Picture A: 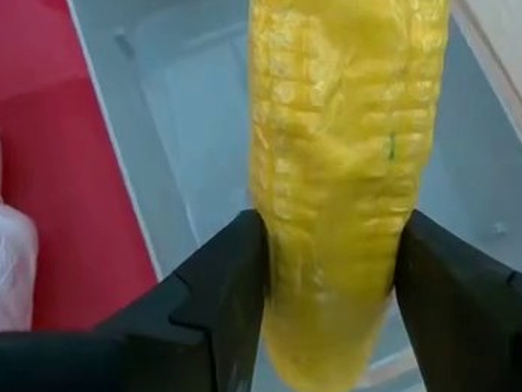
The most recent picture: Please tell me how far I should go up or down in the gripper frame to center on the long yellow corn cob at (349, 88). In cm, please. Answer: up by 3.6 centimetres
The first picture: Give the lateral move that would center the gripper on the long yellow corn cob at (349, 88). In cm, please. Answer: right by 0.1 centimetres
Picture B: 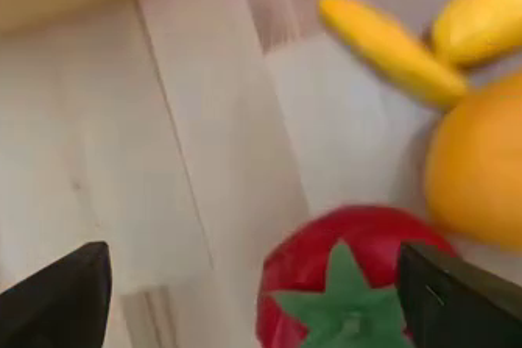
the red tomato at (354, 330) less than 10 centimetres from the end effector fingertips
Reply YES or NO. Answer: YES
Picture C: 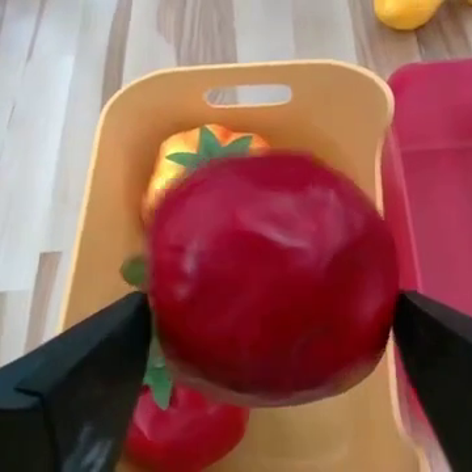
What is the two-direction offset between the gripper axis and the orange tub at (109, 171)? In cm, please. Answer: left by 7.3 centimetres, then up by 1.3 centimetres
